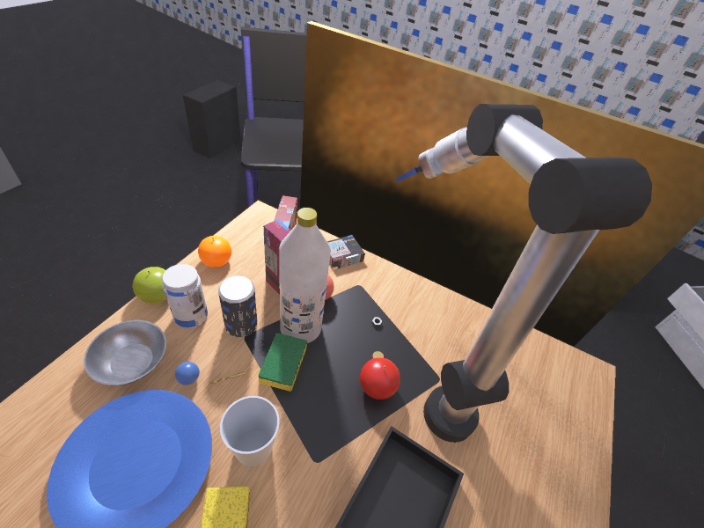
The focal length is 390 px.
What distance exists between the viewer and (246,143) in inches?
68.51

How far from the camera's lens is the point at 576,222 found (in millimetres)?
368

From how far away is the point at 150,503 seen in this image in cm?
58.6

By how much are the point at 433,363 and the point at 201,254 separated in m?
0.559

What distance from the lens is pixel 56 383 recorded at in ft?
2.278

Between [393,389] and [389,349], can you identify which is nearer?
[393,389]

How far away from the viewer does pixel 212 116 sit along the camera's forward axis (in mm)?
2279

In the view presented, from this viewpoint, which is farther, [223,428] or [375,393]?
[375,393]

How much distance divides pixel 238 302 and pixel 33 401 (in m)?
0.376

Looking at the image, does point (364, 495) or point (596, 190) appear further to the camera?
point (364, 495)

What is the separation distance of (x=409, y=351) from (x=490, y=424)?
8.03 inches

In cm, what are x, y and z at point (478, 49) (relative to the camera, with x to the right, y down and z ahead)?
(79.7, -135.2, 247.6)

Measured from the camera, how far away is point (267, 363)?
74.0 cm

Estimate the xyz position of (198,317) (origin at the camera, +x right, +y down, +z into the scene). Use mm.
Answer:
(-308, 107, 787)

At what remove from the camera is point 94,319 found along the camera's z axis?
1563 mm

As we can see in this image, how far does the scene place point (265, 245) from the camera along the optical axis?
2.706ft

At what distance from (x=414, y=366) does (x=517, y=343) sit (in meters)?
0.315
